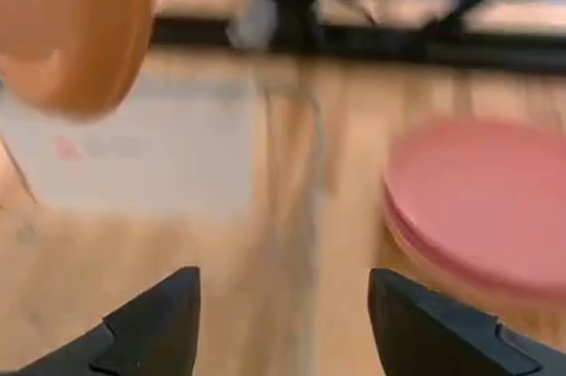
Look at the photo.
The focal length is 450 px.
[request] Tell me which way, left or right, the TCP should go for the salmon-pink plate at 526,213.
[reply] right
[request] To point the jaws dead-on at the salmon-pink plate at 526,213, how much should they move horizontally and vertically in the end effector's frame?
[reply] 21.6 cm right; 6.8 cm down
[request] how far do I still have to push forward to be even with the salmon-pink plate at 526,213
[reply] 24.0 cm
